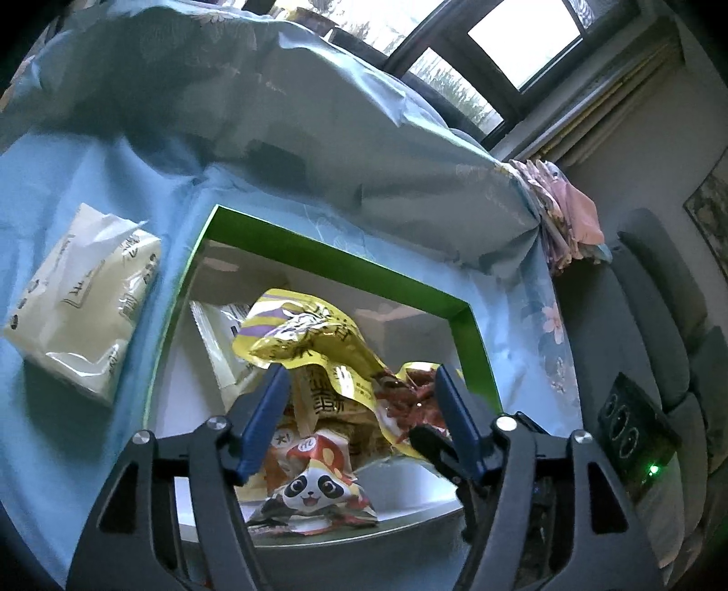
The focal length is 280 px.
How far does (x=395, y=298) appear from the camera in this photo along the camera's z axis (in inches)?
10.63

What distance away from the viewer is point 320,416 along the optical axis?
0.141 meters

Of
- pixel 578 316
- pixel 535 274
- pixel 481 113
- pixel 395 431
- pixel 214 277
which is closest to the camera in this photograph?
pixel 395 431

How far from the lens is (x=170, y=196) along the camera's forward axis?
20.7 centimetres

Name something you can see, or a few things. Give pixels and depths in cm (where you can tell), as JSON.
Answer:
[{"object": "yellow snack bag", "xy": [314, 336], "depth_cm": 15.2}, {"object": "green-rimmed box", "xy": [318, 262], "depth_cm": 22.3}, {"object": "blue cloth", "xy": [509, 281], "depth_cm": 60.5}, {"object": "pale tissue pack", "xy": [87, 295]}, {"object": "panda-print packet", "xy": [314, 493], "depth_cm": 10.9}]

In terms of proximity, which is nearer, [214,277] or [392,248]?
[214,277]

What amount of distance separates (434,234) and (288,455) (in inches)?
17.41

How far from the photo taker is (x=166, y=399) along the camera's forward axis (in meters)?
0.138

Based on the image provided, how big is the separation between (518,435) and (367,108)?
41.8 centimetres

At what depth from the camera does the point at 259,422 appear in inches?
3.14

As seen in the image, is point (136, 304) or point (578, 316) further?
point (578, 316)

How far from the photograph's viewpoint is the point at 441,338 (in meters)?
0.311

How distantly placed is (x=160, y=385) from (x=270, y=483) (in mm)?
94

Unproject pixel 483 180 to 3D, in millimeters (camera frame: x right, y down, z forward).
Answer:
(237, -235, 489)

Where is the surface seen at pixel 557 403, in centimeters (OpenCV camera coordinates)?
(45.3, 25.0, 50.7)

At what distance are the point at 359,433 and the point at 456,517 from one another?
0.160m

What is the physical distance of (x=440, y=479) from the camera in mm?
221

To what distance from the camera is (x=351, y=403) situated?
15.2 centimetres
